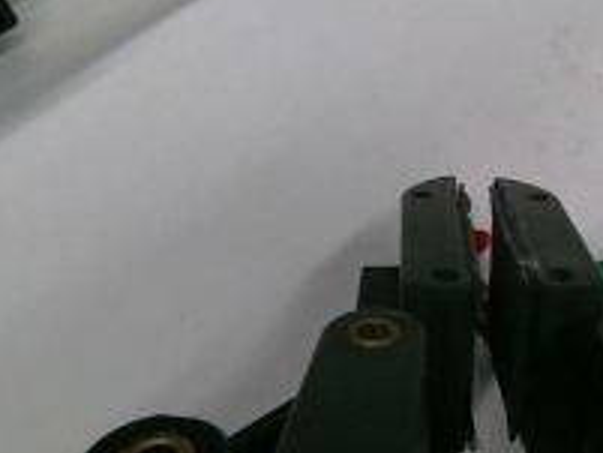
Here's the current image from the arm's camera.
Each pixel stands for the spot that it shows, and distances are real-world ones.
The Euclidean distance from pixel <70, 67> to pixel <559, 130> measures 9.1 centimetres.
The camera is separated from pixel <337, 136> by 12.0 centimetres.
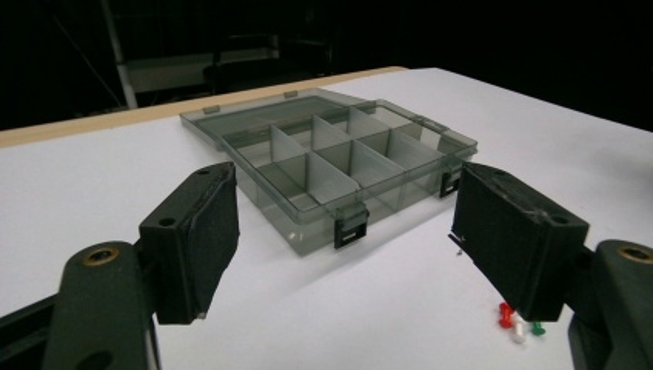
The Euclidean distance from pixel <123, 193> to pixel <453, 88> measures 52.3 centimetres.
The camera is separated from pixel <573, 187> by 33.3 centimetres.
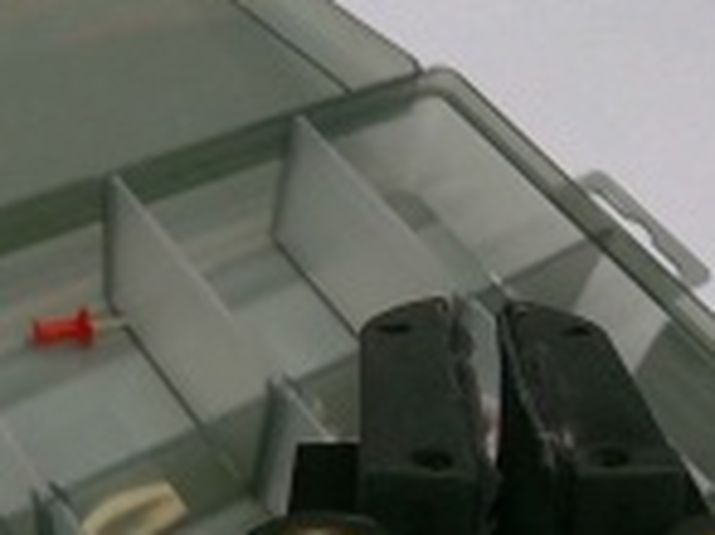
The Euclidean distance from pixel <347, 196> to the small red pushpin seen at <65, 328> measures 7.1 centimetres.
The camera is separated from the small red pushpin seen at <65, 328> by 24.4 centimetres.
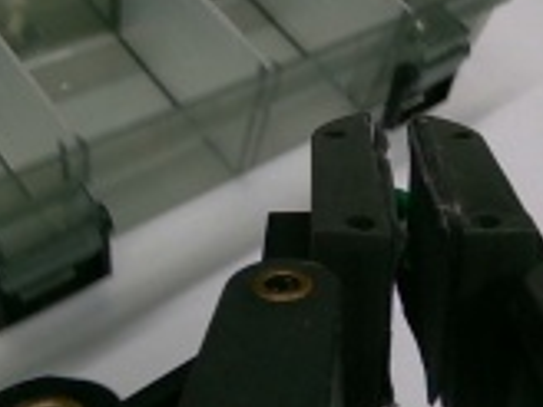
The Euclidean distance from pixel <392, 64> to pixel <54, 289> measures 10.2 centimetres.
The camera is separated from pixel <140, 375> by 15.7 centimetres.
